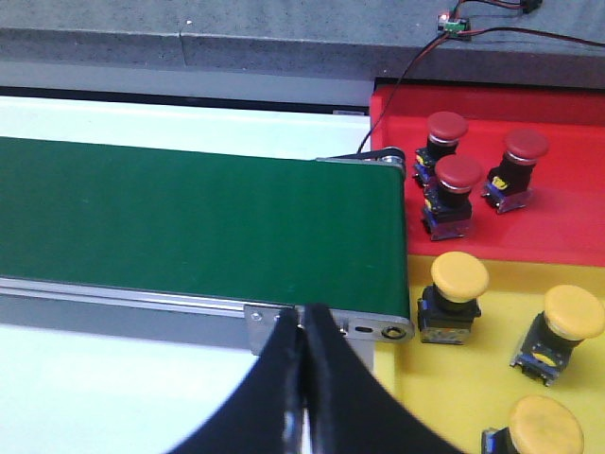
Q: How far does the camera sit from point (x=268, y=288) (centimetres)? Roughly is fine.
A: 32
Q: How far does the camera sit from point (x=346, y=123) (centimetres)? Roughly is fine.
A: 56
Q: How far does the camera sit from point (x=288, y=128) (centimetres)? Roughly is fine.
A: 56
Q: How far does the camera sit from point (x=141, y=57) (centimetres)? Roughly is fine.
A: 53
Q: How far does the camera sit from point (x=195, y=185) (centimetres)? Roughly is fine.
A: 39
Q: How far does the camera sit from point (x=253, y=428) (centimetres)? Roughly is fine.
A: 7
